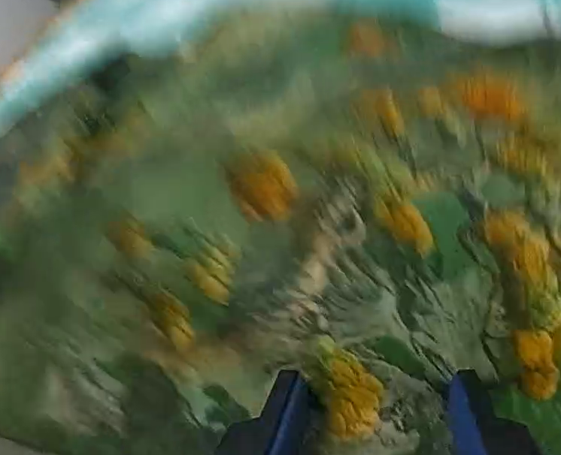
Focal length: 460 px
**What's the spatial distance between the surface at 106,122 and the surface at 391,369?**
Roughly 27.1 cm.

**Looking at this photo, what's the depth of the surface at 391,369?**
10.3 cm or so.

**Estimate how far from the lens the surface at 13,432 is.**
Close to 14.2 cm.

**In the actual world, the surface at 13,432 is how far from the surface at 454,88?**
Just about 20.5 cm.

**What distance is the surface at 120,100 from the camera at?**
The surface at 120,100 sits about 31.3 cm away.

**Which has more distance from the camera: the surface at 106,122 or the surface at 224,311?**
That would be the surface at 106,122.

